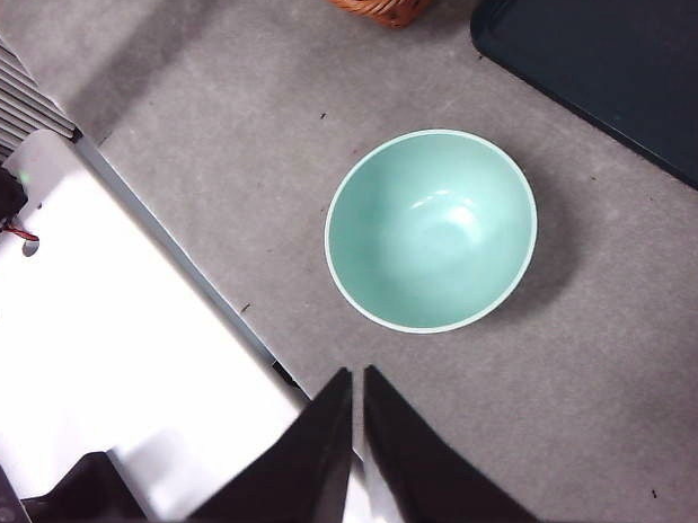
1. From this vantage point, how far off is the point at (618,388)? Roughly is fine. Answer in a sentence.
Looking through the camera, the point at (618,388) is about 11 inches away.
2. distance from camera to the point at (237,191)? Roughly is fine. Answer in a sentence.
Measured from the camera, the point at (237,191) is 16 inches away.
3. Who is nearer to the camera, the point at (273,487) or the point at (564,369)? Answer in a sentence.
In the depth comparison of the point at (273,487) and the point at (564,369), the closer one is the point at (273,487).
4. Is the point at (169,372) more than 20 inches from where the picture was taken? (yes/no)
No.
5. Looking at this photo, what's the depth of the point at (540,106)? Roughly is fine. Answer in a sentence.
From where the picture was taken, the point at (540,106) is about 13 inches away.
